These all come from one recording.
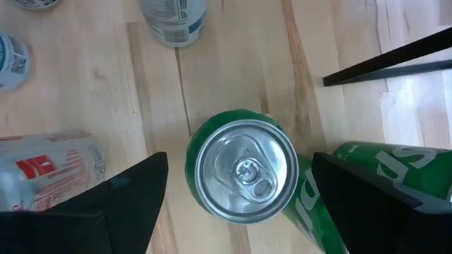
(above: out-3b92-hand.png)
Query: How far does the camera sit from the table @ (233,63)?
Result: Approx. 0.238 meters
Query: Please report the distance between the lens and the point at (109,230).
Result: Approx. 0.061 meters
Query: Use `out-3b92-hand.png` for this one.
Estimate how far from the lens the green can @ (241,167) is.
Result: Approx. 0.115 meters
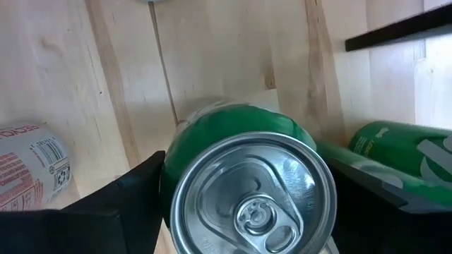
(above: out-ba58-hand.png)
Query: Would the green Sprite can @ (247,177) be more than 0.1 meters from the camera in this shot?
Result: No
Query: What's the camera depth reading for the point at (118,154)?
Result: Approx. 0.183 meters
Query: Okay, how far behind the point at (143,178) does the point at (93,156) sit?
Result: Approx. 0.105 meters
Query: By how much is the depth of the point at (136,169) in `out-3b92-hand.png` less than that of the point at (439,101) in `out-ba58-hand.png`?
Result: 0.131 meters
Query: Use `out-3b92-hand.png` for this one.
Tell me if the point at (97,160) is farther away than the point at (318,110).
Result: No
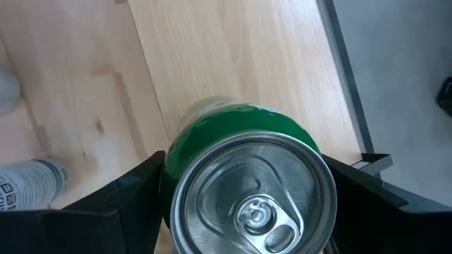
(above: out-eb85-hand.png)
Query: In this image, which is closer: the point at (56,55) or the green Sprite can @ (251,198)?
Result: The green Sprite can @ (251,198)
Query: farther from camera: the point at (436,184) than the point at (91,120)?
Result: Yes
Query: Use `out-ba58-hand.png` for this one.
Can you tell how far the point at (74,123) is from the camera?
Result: Approx. 0.174 meters
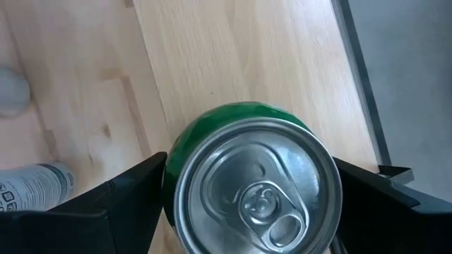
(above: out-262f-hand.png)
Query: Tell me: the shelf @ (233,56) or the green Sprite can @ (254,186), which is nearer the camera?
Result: The green Sprite can
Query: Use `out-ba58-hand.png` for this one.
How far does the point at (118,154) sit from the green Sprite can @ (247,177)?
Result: Approx. 0.144 meters
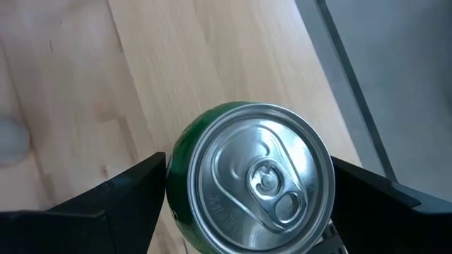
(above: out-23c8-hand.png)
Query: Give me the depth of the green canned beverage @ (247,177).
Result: Approx. 0.076 meters
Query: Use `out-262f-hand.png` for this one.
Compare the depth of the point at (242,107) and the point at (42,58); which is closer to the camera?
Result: The point at (242,107)
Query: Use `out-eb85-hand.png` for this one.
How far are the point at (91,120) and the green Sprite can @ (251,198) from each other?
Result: Approx. 0.306 meters
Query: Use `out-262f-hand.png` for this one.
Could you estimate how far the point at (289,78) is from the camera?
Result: Approx. 0.220 meters
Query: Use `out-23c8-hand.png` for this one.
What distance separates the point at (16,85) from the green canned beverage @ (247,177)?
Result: Approx. 0.374 meters
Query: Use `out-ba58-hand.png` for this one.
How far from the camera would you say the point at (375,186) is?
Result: Approx. 0.070 meters
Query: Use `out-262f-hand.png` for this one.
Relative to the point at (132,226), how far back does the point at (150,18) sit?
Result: Approx. 0.121 meters
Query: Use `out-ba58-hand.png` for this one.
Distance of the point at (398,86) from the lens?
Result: Approx. 0.206 meters
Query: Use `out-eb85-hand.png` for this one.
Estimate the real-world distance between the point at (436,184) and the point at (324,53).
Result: Approx. 2.098 meters
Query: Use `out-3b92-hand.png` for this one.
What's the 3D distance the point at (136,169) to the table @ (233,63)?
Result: Approx. 0.180 meters
